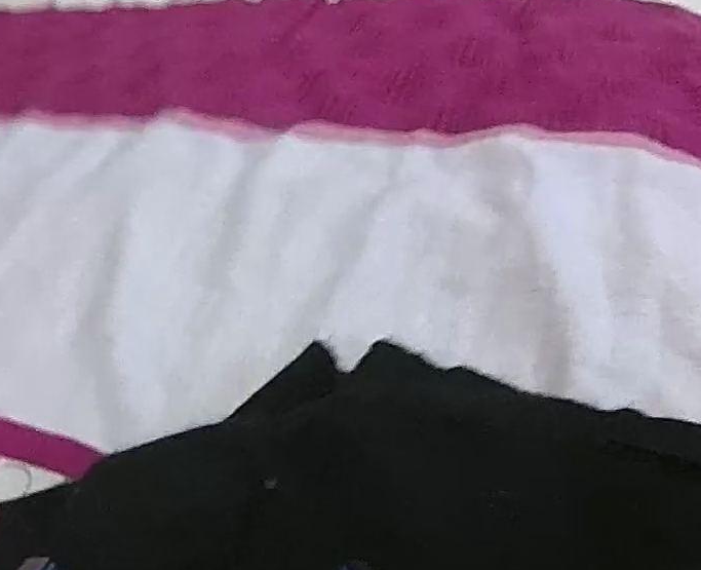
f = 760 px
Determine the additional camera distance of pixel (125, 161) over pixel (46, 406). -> Around 11.5 cm deeper.
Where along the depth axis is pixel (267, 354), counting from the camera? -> About 28.1 cm from the camera.
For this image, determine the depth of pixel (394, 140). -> Somewhere near 37.3 cm.
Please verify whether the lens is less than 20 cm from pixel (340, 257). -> no
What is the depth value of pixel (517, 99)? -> Around 38.5 cm.
